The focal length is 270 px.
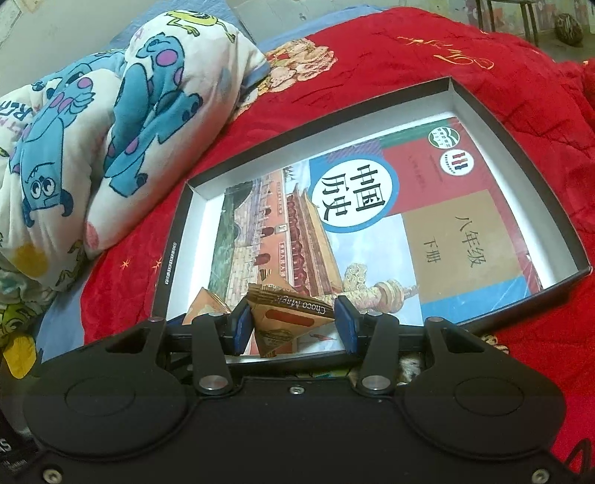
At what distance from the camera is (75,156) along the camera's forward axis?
325mm

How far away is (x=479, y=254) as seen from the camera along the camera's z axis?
154 millimetres

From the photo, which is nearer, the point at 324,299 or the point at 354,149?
the point at 324,299

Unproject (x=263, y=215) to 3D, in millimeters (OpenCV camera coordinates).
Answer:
(-31, -18, 266)

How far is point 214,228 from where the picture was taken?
29.2 centimetres

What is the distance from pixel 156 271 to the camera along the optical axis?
1.019ft

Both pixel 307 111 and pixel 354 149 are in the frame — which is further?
pixel 307 111

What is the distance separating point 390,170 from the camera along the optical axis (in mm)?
225

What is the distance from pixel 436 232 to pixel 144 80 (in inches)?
16.56

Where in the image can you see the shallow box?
[550,208]

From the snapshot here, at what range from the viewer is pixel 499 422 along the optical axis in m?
0.034

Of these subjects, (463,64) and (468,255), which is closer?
(468,255)

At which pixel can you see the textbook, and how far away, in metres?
(372,208), 0.215 metres

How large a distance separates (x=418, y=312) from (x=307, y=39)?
664 millimetres

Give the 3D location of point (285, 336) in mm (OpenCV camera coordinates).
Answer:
(-5, 53, 138)

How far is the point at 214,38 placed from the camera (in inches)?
14.75

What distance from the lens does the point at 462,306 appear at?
0.467 ft

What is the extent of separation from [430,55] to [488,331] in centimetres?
36.5

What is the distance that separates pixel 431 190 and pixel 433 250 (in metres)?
0.052
